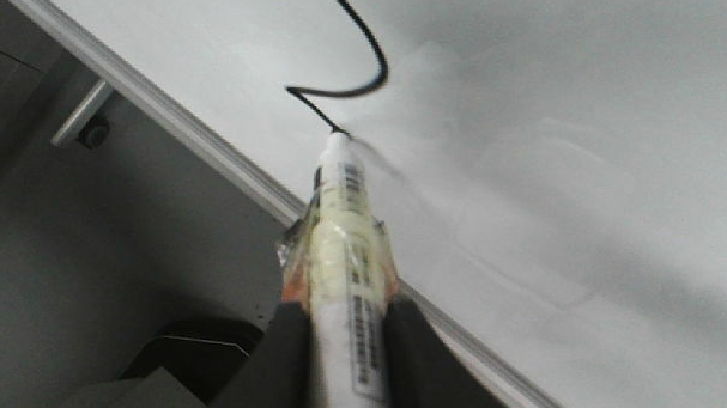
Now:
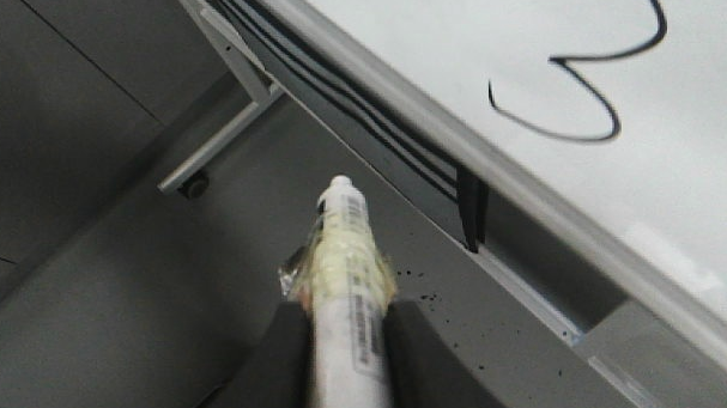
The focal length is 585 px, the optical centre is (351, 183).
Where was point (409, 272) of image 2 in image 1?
hidden
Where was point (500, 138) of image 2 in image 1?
[269, 169]
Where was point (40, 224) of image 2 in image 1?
out of view
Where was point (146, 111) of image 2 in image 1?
[17, 61]
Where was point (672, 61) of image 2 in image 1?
[396, 113]
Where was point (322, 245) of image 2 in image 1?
moved
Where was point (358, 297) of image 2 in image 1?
moved
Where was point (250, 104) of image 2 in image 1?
hidden
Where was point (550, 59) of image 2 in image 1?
[283, 93]
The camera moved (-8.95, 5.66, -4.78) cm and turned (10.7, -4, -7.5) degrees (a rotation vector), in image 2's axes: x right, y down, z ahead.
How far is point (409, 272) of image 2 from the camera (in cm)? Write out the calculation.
In image 1: hidden, so can't triangulate
Estimated depth ≈ 111.2 cm
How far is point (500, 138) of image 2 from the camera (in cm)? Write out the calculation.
In image 1: (269, 169)
Lens distortion: small
With the camera's turn undone = (269, 169) rotated by (-10.7, 4, 7.5) degrees = (305, 270)
Shift in x = 305 - 500 = -195 px
Pixels from centre = 305 - 351 = -46 px
Depth = (focal length × move right - pixels from centre × move ahead) / shift = (585 × (-8.95) - (-46) × (-4.78)) / (-195) = (-5235.75 - 219.88) / (-195) = -5455.63 / (-195) = 28.0 cm
